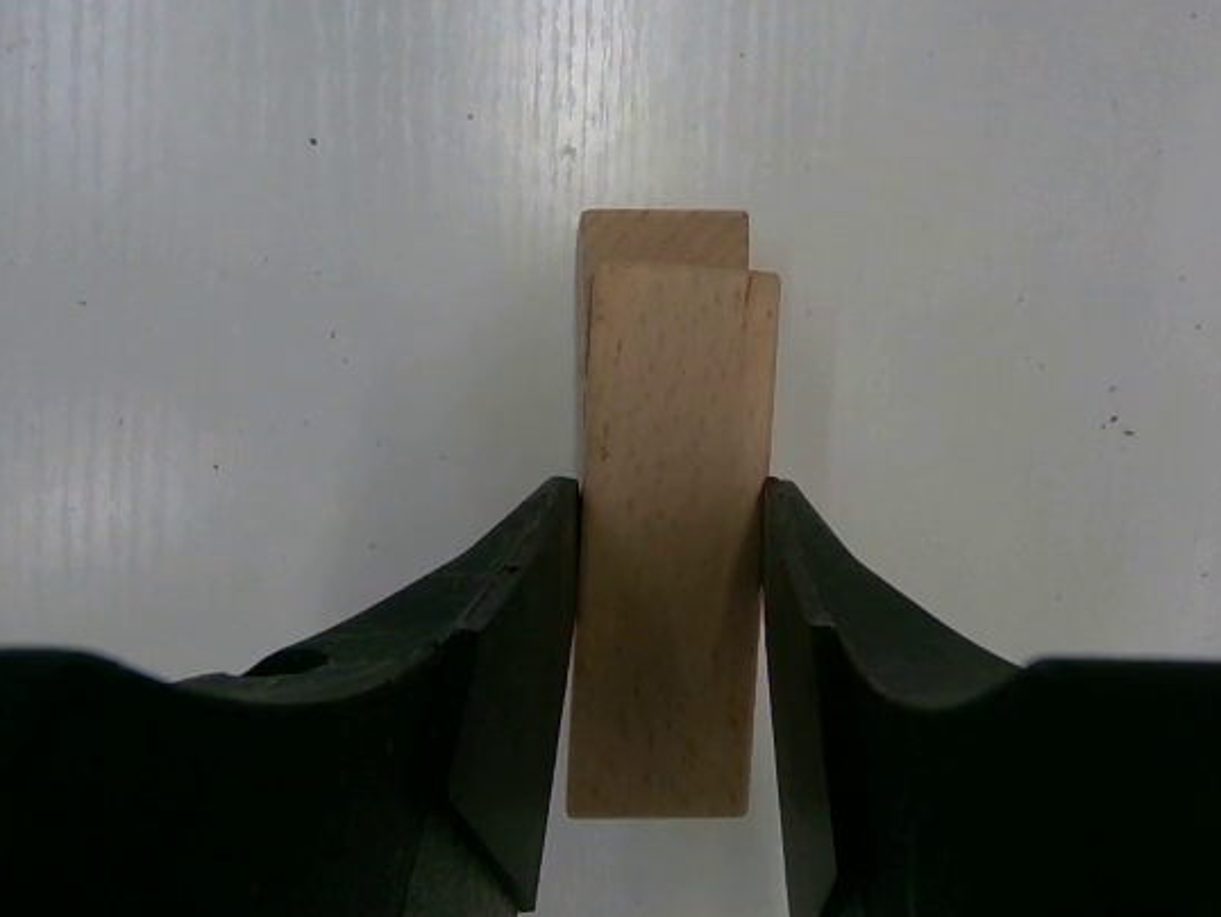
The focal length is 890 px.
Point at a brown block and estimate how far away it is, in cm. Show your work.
Pixel: (681, 337)
Edge pixels: (656, 816), (687, 267)
Span in pixels = √((687 - 656)² + (816 - 267)²) = 550 px
Actual span ≈ 8.9 cm
Distance = focal length × actual span / span in pixels = 890 × 8.9 / 550 = 14.4 cm
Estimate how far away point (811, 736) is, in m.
0.079
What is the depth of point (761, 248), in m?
0.188
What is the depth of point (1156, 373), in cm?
20.6
